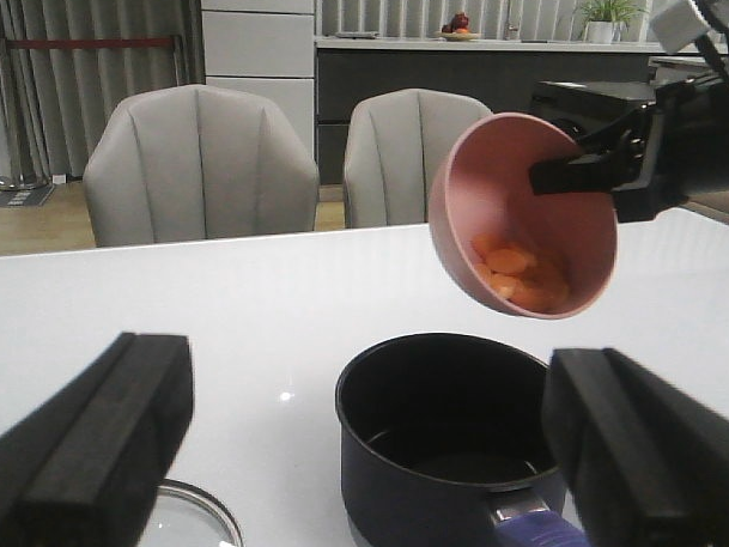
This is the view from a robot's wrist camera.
What's the distance from my viewpoint to the spot at pixel (x=29, y=522)?
A: 0.024 meters
B: 0.014 meters
C: 0.041 meters
D: 0.070 meters
D
Distance of the spot at pixel (x=718, y=316) from the lens?
A: 0.349 meters
B: 0.715 meters
B
So is the spot at pixel (x=4, y=281) further from the camera than 0.3 meters, would you say?
A: No
B: Yes
B
How far from the spot at pixel (x=175, y=90) is the spot at pixel (x=670, y=104)?
A: 1.121 meters
B: 2.425 meters
A
Tell me how far it is between the spot at pixel (x=348, y=460) and the spot at pixel (x=718, y=316).
A: 0.367 meters
B: 0.246 meters
C: 0.549 meters
C
Using depth, how far is the spot at pixel (x=369, y=358) from the spot at pixel (x=4, y=281)?
A: 0.265 meters
B: 0.538 meters
B
Which is nearer to the camera, would you say: the spot at pixel (x=369, y=358) or the spot at pixel (x=348, y=460)?
A: the spot at pixel (x=348, y=460)
B: the spot at pixel (x=369, y=358)
A
Do you think the spot at pixel (x=670, y=104) or the spot at pixel (x=175, y=90) is closer to the camera?
A: the spot at pixel (x=175, y=90)
B: the spot at pixel (x=670, y=104)
B
